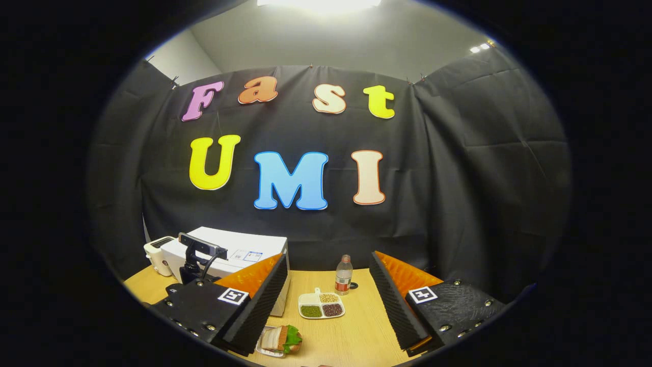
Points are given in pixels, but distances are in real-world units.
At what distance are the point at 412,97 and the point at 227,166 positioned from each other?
113.7cm

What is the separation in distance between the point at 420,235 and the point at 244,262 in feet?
2.709

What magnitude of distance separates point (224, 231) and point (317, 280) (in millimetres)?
466

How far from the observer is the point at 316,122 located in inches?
28.94

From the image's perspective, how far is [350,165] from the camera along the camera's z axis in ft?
2.512

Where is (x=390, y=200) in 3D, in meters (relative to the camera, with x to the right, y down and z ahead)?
(0.325, 0.075, 0.781)

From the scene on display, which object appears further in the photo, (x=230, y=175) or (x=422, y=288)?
(x=230, y=175)

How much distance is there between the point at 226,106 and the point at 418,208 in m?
1.177

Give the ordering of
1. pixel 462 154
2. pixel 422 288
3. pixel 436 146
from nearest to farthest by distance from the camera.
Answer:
pixel 422 288 < pixel 462 154 < pixel 436 146

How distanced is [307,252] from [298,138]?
61.2cm

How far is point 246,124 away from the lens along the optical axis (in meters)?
0.667

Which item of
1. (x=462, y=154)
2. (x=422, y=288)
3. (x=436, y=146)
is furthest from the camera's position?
(x=436, y=146)

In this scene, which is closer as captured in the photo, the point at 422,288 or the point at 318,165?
the point at 422,288

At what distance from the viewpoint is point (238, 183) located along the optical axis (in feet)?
2.210

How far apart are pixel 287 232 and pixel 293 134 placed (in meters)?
0.520

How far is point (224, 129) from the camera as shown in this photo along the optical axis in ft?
2.110

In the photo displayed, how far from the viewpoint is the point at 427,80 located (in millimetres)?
636

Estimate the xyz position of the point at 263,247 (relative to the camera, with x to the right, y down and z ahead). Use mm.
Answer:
(-203, 221, 460)

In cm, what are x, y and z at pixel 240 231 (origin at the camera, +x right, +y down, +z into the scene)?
(-41.0, 24.2, 67.5)

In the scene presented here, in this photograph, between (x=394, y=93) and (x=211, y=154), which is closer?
(x=211, y=154)

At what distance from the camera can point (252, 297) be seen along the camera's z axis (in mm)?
69

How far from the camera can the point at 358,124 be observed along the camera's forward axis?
768 millimetres

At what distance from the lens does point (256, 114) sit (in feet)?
2.210
